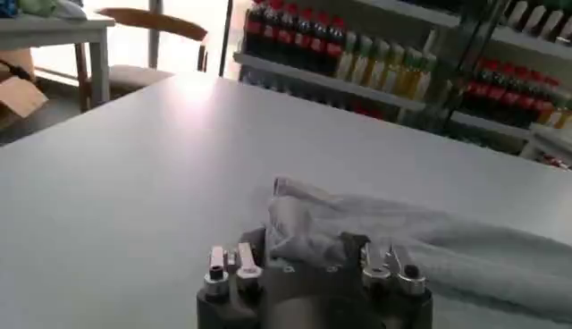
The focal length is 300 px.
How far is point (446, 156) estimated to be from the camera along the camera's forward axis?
20.95 inches

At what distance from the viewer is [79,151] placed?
0.276m

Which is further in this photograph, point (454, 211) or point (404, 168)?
point (404, 168)

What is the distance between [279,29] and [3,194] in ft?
3.989

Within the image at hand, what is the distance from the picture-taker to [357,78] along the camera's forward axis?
1310 millimetres

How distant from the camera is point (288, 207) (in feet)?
0.785

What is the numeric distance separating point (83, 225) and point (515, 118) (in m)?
1.679

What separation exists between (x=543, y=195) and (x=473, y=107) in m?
1.025

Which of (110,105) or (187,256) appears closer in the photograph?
(187,256)

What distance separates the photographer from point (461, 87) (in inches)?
46.01

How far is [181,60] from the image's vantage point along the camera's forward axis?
195.1cm

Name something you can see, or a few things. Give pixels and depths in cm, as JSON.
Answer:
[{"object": "bench", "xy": [135, 179], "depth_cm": 26.1}, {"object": "shirt", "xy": [447, 260], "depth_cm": 23.3}]

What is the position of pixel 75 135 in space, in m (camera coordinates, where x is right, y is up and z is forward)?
(-0.215, 0.033, 0.298)

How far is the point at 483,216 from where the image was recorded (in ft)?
1.174

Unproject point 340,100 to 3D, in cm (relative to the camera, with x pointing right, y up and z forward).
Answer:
(28.3, 35.3, 154.1)

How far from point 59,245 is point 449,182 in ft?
1.471

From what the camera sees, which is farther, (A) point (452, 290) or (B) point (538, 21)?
(B) point (538, 21)

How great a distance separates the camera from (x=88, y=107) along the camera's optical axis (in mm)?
1425
